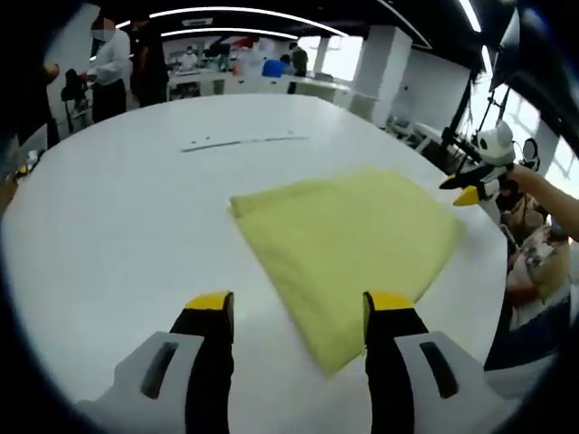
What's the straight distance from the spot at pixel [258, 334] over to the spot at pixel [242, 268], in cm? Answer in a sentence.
The distance separating the spot at pixel [258, 334] and the spot at pixel [242, 268] is roughly 6.6 cm.
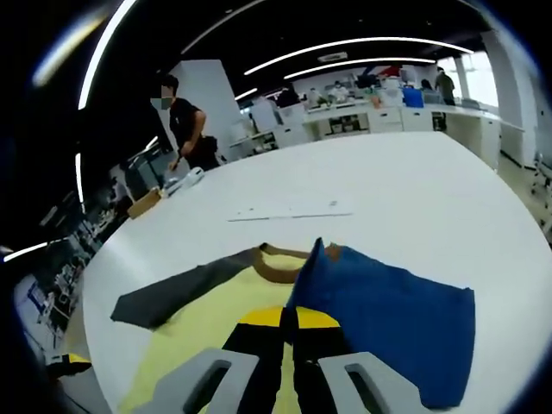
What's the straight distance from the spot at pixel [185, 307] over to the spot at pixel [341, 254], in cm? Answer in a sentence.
The distance separating the spot at pixel [185, 307] and the spot at pixel [341, 254] is roughly 26.1 cm.
